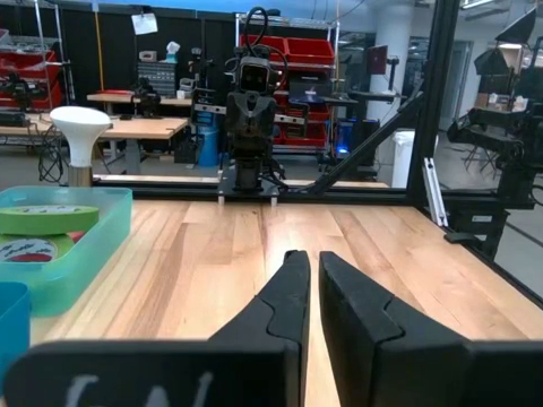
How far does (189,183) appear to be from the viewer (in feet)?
2.654

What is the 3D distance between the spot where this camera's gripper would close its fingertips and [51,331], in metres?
0.358

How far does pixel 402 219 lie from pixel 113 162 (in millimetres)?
3165

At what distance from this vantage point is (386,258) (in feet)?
1.784

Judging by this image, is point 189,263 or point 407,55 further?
point 407,55

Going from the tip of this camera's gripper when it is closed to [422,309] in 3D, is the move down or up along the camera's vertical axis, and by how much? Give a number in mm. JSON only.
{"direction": "down", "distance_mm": 104}

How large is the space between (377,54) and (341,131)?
87.4cm

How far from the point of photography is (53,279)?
36.9 centimetres

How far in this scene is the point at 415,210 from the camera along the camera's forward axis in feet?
2.474

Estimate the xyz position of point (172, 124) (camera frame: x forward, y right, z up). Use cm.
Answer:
(240.7, -64.2, 51.1)

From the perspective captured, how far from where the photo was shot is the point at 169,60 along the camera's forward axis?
11.768ft

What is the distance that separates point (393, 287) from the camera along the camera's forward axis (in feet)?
1.532

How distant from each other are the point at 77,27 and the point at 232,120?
3.888m

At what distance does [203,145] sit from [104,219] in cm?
268.2

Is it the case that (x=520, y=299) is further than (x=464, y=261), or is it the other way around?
(x=464, y=261)

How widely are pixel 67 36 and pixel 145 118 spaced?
1567 millimetres

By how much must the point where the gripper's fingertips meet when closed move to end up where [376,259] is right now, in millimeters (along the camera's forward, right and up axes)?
(429, 142, -63)

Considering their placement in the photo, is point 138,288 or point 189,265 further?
point 189,265

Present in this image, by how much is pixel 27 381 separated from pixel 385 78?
4.045 m

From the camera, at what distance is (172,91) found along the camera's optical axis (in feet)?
11.874

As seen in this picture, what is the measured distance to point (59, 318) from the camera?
384mm

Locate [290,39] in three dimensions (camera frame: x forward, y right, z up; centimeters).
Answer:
(362.5, 18.8, 162.8)

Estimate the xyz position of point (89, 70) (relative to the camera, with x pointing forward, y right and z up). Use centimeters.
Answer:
(372.0, -181.9, 133.4)

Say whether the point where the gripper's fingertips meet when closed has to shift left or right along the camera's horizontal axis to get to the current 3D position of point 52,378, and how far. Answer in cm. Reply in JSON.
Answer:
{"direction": "left", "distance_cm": 3.4}

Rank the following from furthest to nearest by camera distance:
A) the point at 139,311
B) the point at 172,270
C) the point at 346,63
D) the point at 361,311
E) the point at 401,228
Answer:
1. the point at 346,63
2. the point at 401,228
3. the point at 172,270
4. the point at 139,311
5. the point at 361,311

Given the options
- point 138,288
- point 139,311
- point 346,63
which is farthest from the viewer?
point 346,63

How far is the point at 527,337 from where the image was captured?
38.1 centimetres
